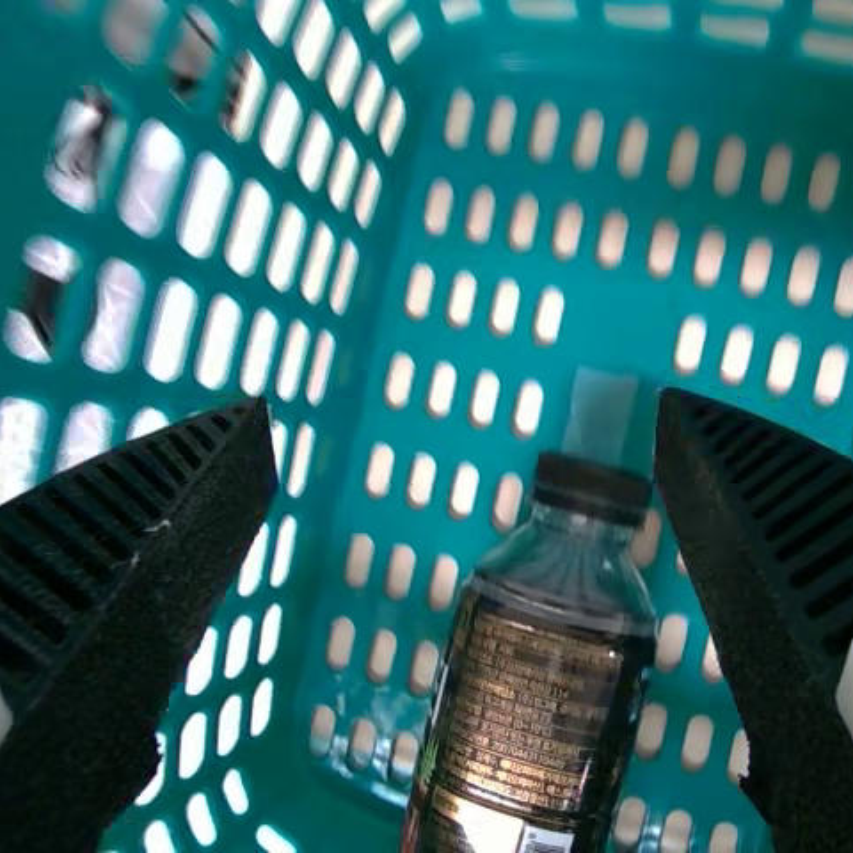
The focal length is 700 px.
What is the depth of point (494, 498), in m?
0.284
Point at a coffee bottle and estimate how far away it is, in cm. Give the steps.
Location: (537, 702)
Edges: (450, 645), (642, 690)
Size in pixels = √((642 − 450)² + (690 − 645)²) = 197 px
Actual size ≈ 6.2 cm
Distance = focal length × actual size / size in pixels = 700 × 6.2 / 197 = 22.0 cm
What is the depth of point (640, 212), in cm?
27.3
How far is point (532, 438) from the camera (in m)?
0.281
